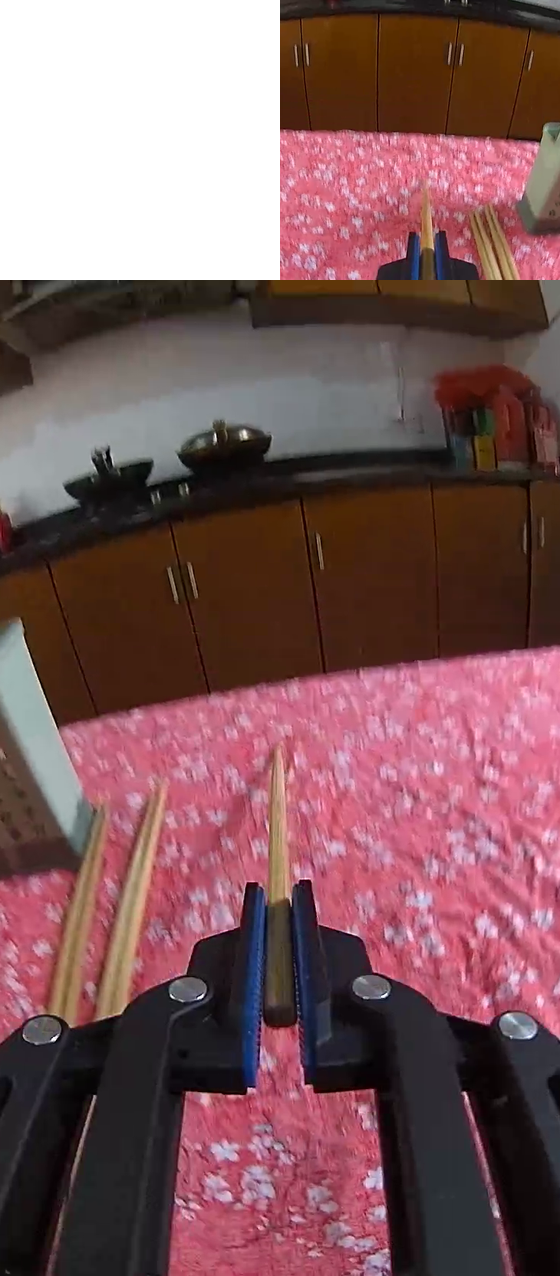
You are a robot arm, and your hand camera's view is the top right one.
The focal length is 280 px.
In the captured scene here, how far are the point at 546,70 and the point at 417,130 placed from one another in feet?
2.67

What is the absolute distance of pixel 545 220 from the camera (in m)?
0.27

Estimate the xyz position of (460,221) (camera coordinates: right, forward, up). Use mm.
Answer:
(44, 289, -87)

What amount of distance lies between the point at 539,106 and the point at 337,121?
3.814 feet

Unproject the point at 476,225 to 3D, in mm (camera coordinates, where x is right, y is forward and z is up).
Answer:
(61, 284, -90)

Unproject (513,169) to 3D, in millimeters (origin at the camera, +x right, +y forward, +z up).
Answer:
(132, 379, -40)

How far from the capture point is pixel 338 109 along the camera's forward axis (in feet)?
4.78

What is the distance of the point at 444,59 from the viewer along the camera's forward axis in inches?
53.65

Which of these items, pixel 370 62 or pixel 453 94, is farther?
pixel 453 94

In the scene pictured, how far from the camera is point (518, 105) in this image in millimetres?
1525

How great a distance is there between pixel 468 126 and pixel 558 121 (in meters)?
0.59

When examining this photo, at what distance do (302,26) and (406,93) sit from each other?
25.35 inches

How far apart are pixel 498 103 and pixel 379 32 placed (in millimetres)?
746

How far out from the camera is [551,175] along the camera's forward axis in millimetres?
242

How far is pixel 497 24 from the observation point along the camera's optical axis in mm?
1277

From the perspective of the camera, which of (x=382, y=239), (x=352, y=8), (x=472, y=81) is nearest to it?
(x=382, y=239)

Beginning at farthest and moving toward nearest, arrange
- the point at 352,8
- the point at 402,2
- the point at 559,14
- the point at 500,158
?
1. the point at 559,14
2. the point at 402,2
3. the point at 352,8
4. the point at 500,158

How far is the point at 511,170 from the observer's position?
1.234 feet

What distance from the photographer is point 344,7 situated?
1196 mm

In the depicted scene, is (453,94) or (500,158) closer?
(500,158)

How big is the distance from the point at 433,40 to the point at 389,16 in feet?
0.81

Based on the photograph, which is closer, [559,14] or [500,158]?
[500,158]

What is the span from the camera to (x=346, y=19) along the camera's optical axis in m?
1.22
